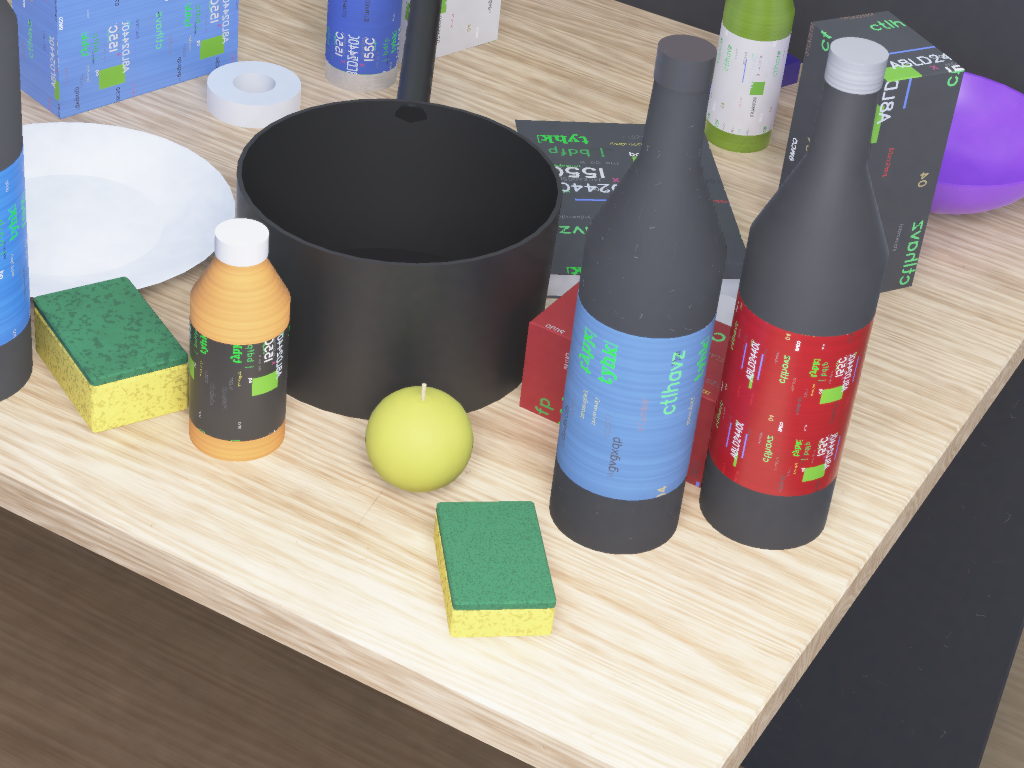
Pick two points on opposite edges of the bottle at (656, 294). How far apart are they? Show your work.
True span ≈ 7.4 cm
Endpoints: (579, 282), (717, 305)
Span in the image = √((717 − 579)² + (305 − 282)²) = 140 px
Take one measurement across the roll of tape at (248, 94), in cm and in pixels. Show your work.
True span ≈ 6.8 cm
Endpoints: (207, 94), (300, 94)
Span in the image = 300 − 207 = 93 px
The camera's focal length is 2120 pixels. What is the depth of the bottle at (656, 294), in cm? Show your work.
Distance from the camera = focal length × true span / span in the image = 2120 × 7.4 / 140 = 112.1 cm
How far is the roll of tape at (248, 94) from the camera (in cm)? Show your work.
Distance from the camera = focal length × true span / span in the image = 2120 × 6.8 / 93 = 155.0 cm
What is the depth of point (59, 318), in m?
1.273
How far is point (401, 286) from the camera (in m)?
1.228
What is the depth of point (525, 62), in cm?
169.0
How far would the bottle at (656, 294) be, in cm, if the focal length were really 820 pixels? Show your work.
Distance from the camera = focal length × true span / span in the image = 820 × 7.4 / 140 = 43.3 cm
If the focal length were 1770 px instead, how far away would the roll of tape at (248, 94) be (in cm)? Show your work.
Distance from the camera = focal length × true span / span in the image = 1770 × 6.8 / 93 = 129.4 cm
